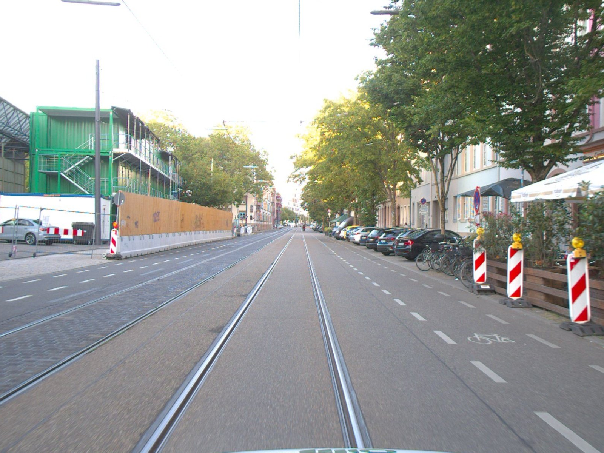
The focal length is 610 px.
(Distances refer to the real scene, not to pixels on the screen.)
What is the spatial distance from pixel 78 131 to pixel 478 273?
117ft

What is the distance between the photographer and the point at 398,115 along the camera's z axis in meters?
28.1

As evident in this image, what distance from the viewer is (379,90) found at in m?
26.5

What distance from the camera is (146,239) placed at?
33.1 meters

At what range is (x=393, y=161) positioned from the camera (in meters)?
42.0

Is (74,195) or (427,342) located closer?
(427,342)

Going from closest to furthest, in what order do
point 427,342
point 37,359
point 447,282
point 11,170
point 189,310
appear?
point 37,359 < point 427,342 < point 189,310 < point 447,282 < point 11,170

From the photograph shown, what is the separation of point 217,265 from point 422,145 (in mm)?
10885

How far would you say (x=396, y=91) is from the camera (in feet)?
83.2

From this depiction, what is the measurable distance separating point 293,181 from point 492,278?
50327 mm

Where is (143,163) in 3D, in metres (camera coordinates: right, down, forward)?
(-12.52, -4.77, 48.49)

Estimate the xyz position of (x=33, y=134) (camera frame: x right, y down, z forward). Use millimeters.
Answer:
(-18817, -6128, 43097)

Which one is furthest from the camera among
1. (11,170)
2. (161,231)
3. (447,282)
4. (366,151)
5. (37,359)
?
(11,170)

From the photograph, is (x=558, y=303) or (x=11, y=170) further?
(x=11, y=170)

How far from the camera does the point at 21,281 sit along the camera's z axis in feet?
55.3

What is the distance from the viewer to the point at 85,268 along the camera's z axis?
22950 millimetres

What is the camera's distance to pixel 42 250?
3199cm

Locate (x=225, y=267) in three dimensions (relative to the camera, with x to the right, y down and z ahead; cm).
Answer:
(-280, 143, 2236)

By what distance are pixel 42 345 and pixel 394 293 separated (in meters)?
8.28

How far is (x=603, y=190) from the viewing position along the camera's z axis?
968cm

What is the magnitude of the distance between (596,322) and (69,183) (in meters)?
40.1

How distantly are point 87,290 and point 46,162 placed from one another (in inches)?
1267

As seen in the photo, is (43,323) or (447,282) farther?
(447,282)
